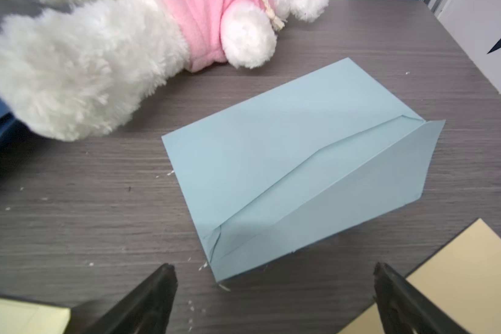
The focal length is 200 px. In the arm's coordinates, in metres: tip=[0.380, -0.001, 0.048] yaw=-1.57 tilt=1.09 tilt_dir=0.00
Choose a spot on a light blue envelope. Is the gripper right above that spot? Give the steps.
Light blue envelope: at (291, 165)
Spot straight below the gripper: (279, 282)
Gap right in the picture ≈ 0.008 m
Gap up in the picture ≈ 0.076 m
Picture right, in the arm's axes = (cos(yaw), sin(yaw)) = (cos(-1.57), sin(-1.57)) = (0.001, -1.000)
Picture up, in the arm's axes = (-sin(yaw), cos(yaw)) = (1.000, 0.001)
Move = gap right * picture right + gap up * picture up = 0.008 * (0.001, -1.000) + 0.076 * (1.000, 0.001) = (0.076, -0.008) m
Goal = tip + move = (0.380, -0.001) + (0.076, -0.008) = (0.456, -0.009) m
Length of the move = sqrt(0.076^2 + (-0.008)^2) = 0.076 m
Lined up (within 0.02 m)? 0.076 >= 0.02, so no
